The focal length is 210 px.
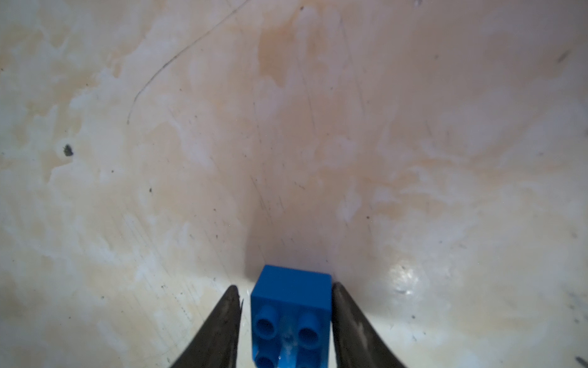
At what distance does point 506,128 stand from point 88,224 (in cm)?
20.5

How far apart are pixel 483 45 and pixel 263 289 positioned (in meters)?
0.113

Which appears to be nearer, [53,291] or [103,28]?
[103,28]

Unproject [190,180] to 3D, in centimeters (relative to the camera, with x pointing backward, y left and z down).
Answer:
(-10.2, 5.1, -0.2)

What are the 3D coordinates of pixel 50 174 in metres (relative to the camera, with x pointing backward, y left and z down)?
(-0.118, 0.145, -0.005)

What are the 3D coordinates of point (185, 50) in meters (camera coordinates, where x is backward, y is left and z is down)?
(-0.088, 0.048, -0.054)

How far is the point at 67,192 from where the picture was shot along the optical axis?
0.387 ft

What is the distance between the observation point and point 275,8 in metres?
0.079

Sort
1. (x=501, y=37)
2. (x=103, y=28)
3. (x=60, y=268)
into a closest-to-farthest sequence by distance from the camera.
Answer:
1. (x=501, y=37)
2. (x=103, y=28)
3. (x=60, y=268)

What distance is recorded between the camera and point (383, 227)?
9.0 cm

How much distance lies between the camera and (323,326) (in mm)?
80

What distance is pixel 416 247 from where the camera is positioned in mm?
90

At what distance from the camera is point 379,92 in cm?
7.9

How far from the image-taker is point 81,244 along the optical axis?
0.125 m

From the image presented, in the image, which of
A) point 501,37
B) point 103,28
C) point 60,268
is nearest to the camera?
point 501,37

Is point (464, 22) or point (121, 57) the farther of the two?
point (121, 57)

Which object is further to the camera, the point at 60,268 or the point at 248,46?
the point at 60,268

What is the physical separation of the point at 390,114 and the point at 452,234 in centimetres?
5.0

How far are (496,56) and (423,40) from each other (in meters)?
0.023

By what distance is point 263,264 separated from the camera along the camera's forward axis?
0.105m

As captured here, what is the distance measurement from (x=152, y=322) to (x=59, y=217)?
83 millimetres

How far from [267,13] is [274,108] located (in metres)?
0.033

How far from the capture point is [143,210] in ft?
0.364
